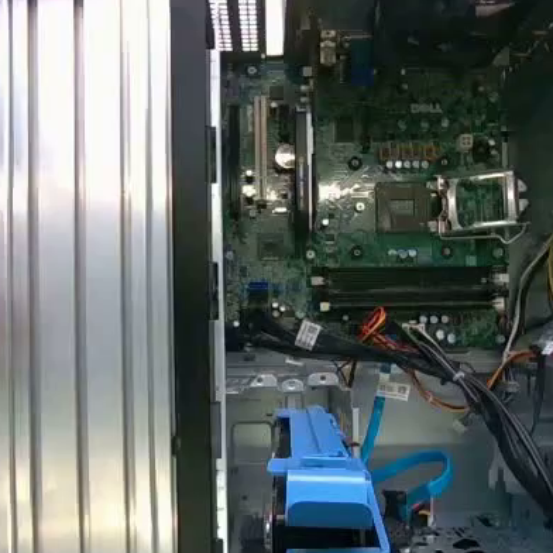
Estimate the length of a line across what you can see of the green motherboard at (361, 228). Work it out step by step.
Physical size: about 20.8 cm
Edges: (357, 324), (369, 74)
Size in the image = sqrt((369 - 357)^2 + (324 - 74)^2) = 250 px
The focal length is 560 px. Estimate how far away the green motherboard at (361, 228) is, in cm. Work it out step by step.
Depth = focal length * physical size / size in the image = 560 * 20.8 / 250 = 46.6 cm
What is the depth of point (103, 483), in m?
0.48
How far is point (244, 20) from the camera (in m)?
0.42
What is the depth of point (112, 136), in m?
0.48
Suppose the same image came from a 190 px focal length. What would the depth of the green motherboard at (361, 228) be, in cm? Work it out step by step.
Depth = focal length * physical size / size in the image = 190 * 20.8 / 250 = 15.8 cm
